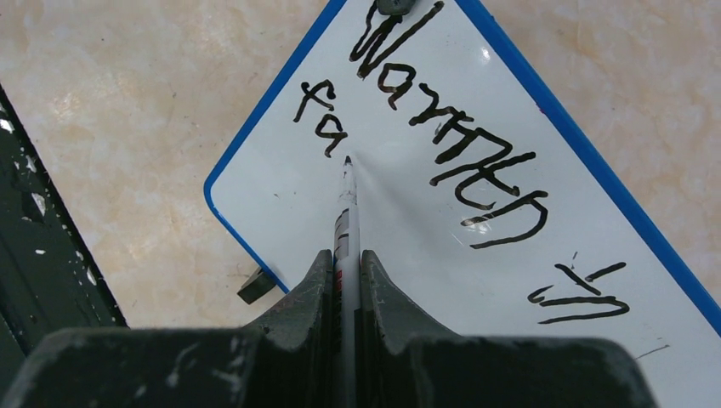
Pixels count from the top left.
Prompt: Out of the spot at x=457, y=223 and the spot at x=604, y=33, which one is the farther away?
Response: The spot at x=604, y=33

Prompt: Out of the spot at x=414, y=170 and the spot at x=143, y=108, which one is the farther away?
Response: The spot at x=143, y=108

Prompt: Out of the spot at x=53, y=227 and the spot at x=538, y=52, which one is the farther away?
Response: The spot at x=538, y=52

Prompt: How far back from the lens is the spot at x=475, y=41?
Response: Around 0.138 metres

